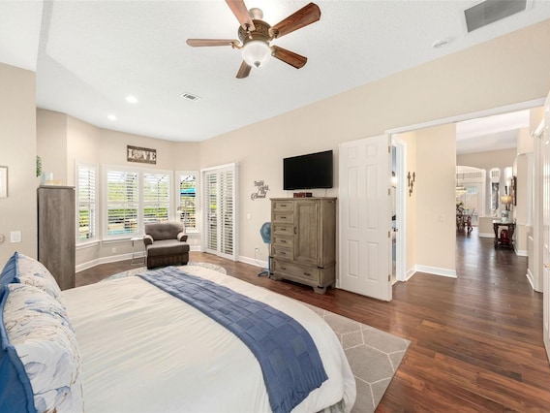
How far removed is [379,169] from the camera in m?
3.42

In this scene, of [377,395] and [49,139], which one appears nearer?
[377,395]

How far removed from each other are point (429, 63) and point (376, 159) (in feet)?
4.19

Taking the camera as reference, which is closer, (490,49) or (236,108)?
(490,49)

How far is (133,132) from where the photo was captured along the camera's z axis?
6.00 m

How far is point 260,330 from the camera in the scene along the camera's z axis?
1.40m

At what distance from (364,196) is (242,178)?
3049 millimetres

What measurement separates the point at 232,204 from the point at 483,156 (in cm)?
966

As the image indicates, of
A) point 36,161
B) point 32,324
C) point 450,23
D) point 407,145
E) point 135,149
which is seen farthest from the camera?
point 135,149

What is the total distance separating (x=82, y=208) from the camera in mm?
5277

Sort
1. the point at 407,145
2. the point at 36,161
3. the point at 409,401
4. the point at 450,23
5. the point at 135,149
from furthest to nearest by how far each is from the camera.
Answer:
the point at 135,149, the point at 407,145, the point at 36,161, the point at 450,23, the point at 409,401

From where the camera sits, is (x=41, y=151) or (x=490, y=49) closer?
(x=490, y=49)

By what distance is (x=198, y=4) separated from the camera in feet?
6.99

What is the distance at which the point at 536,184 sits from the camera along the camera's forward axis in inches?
155

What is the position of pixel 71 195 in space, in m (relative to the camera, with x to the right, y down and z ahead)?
(-2.71, -0.15, 3.31)

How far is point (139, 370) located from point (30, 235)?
9.42ft

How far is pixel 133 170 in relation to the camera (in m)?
6.14

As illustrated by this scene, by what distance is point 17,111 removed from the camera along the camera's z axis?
2.73 m

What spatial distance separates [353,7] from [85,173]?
583 cm

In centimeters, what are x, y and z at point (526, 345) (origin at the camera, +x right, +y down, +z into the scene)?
(241, 133, 232)

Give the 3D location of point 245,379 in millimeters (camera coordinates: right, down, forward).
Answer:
(-135, 802, 1138)

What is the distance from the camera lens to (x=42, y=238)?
301cm

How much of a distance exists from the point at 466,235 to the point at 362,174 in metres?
8.45
